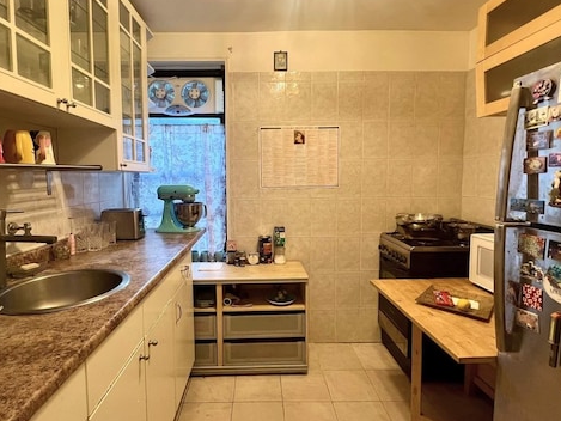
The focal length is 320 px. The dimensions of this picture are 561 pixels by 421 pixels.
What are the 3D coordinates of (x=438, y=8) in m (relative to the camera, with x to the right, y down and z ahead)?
(1.04, -1.35, 2.14)

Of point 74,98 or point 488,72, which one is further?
point 488,72

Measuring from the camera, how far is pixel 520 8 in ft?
5.06

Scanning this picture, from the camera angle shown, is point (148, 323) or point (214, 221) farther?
point (214, 221)

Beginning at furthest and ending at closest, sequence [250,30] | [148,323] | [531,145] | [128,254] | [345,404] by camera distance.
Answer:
[250,30] → [345,404] → [128,254] → [148,323] → [531,145]

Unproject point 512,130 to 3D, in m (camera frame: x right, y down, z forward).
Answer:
(0.75, -0.26, 1.08)

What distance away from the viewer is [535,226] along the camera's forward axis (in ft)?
3.47

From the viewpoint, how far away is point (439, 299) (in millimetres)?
1713

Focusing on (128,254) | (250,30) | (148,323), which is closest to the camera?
(148,323)

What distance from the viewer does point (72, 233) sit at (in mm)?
1697

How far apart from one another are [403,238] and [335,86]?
4.13 feet

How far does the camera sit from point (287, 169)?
8.33 ft

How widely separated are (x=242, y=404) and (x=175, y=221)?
1.23m

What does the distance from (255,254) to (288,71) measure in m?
1.46

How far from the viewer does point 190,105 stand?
2581mm

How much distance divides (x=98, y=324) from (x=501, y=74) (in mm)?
2057

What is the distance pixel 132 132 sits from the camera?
188cm

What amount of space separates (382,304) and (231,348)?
46.1 inches

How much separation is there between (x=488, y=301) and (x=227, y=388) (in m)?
1.58

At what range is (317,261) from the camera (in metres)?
2.64

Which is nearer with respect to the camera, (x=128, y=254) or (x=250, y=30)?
(x=128, y=254)

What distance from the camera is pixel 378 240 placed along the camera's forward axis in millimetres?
2653

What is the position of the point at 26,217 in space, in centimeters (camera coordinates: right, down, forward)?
(-117, 3, 141)
